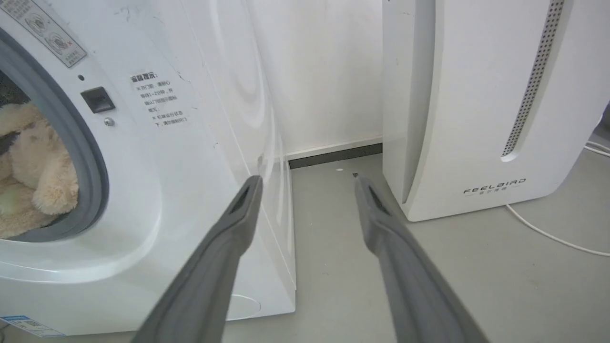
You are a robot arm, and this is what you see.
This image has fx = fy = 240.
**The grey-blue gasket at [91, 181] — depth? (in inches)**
10.5 inches.

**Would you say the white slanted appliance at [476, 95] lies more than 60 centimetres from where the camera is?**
No.

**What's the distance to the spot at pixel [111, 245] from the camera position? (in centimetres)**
34.1 centimetres.

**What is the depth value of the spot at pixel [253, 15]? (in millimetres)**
612 millimetres.

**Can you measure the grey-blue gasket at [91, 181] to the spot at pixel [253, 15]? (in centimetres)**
55.9 centimetres.

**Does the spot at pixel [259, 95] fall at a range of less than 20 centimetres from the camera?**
No.

